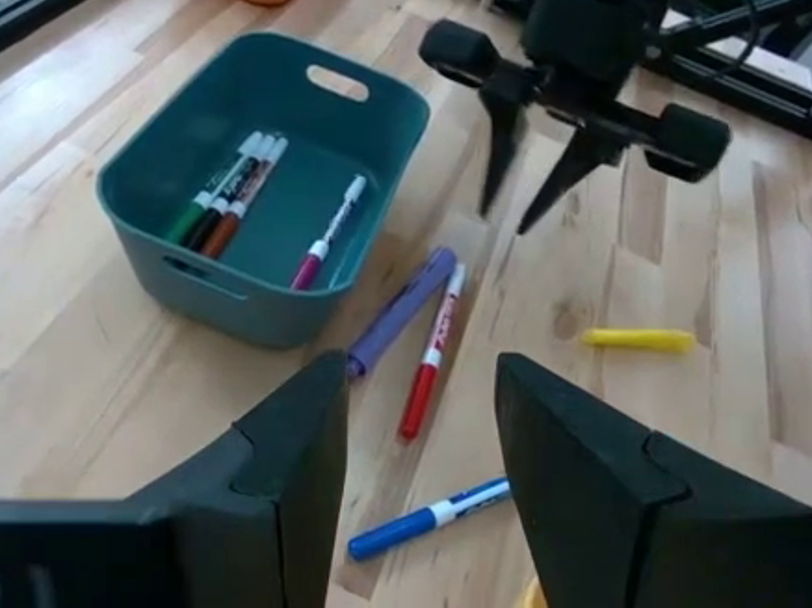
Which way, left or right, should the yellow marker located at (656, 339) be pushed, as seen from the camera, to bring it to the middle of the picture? left
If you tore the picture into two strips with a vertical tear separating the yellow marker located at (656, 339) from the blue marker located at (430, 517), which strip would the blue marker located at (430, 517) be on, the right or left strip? left
